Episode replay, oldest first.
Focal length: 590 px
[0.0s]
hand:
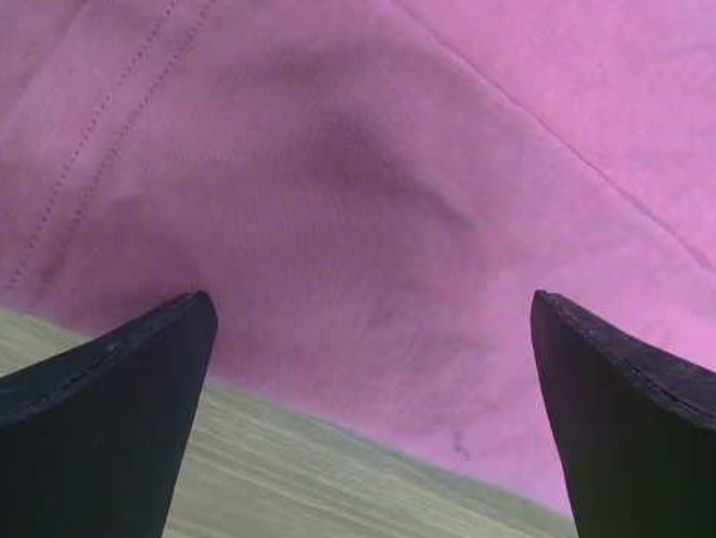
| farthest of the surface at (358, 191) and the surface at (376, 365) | the surface at (376, 365) |
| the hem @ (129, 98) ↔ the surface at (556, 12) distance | 0.109 meters |
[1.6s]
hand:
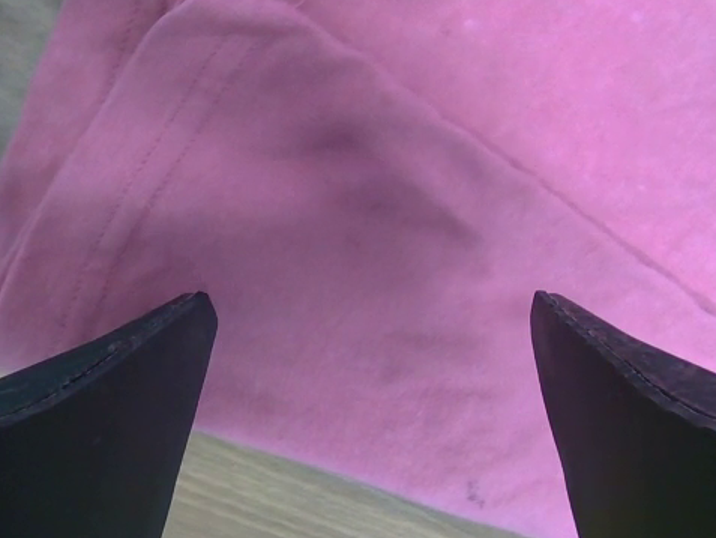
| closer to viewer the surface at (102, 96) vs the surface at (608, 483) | the surface at (608, 483) |
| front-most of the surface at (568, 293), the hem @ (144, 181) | the hem @ (144, 181) |
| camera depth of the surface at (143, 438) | 0.115 meters |
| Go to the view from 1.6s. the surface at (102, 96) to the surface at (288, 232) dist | 0.056 meters |
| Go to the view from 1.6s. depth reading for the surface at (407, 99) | 0.151 meters |
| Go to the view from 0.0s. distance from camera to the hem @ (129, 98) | 0.141 meters |
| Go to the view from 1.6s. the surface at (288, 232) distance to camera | 0.161 meters |
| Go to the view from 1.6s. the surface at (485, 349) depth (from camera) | 0.185 meters |
